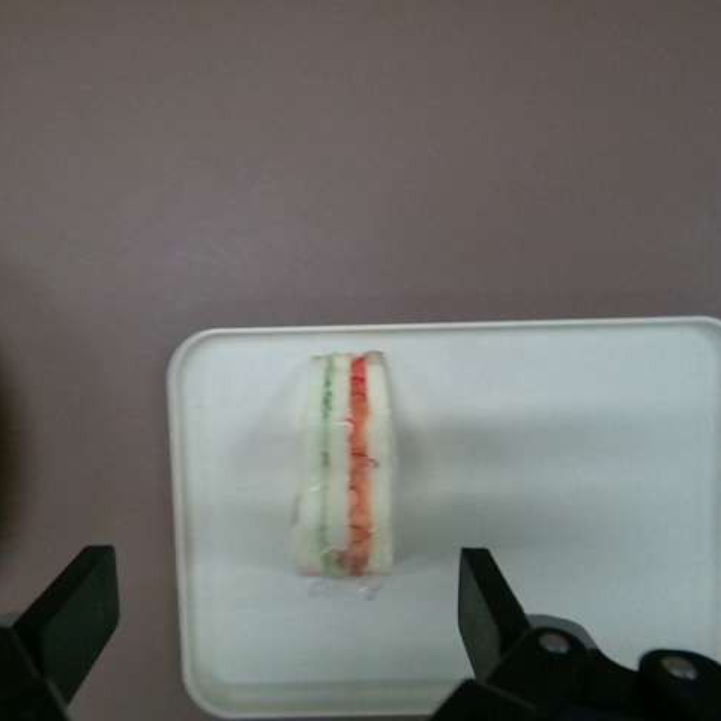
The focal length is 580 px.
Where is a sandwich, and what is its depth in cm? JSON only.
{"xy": [346, 467], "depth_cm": 32.3}
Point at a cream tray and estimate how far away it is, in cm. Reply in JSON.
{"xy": [573, 481], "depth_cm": 39.4}
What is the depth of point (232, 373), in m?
0.39
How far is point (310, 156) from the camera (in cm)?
38.3
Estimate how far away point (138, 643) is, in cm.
40.5
